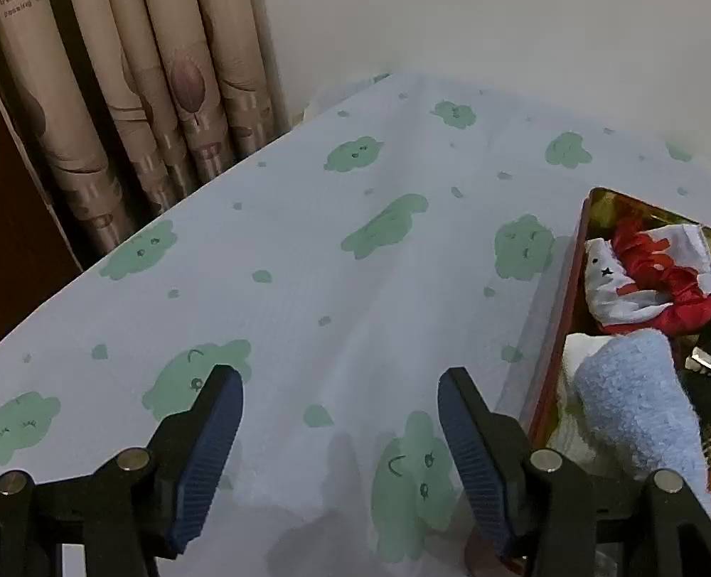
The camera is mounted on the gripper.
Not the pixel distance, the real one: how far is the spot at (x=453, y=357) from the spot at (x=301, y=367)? approximately 8.0 cm
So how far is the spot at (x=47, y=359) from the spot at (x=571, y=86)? approximately 54.4 cm
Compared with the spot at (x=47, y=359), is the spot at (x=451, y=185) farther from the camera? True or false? true
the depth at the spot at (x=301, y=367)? approximately 22.3 cm
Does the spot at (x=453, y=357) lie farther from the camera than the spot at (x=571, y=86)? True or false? false
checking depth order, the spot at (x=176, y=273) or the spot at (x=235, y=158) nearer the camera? the spot at (x=176, y=273)
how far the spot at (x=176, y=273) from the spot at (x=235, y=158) approximately 50.2 cm
